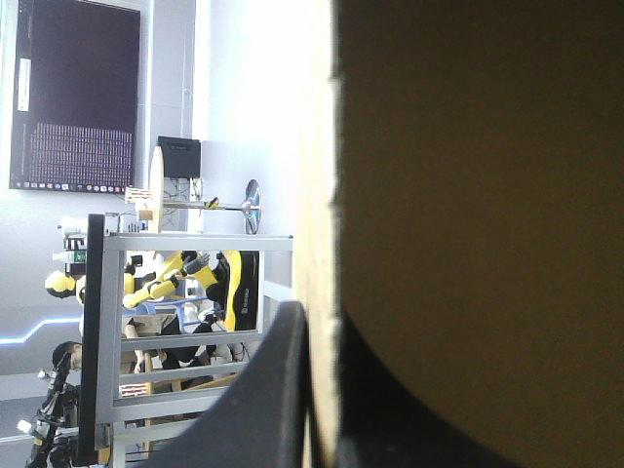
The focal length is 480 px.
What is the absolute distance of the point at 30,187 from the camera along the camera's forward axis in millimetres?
4325

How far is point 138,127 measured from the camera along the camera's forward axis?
4.613m

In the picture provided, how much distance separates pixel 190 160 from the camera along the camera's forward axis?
4573mm

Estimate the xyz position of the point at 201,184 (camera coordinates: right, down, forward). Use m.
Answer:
(-0.994, -0.236, 4.496)

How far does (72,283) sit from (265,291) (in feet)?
5.302

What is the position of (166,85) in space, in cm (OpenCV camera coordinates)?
(-136.6, -120.4, 467.0)

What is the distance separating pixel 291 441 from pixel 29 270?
4.918 meters

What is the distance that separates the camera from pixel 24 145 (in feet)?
14.206

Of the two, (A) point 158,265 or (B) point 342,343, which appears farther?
(A) point 158,265

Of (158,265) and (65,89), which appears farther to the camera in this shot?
(65,89)

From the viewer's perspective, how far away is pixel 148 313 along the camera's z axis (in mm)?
3590

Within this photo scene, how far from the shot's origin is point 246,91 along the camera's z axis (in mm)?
3465

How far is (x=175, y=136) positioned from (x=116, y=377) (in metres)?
3.466

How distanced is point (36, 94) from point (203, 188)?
1701 mm

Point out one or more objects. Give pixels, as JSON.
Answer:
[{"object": "board", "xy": [468, 195]}]

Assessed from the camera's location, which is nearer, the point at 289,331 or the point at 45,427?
the point at 289,331

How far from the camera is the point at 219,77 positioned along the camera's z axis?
4.103 meters

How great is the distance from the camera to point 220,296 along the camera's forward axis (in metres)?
3.399
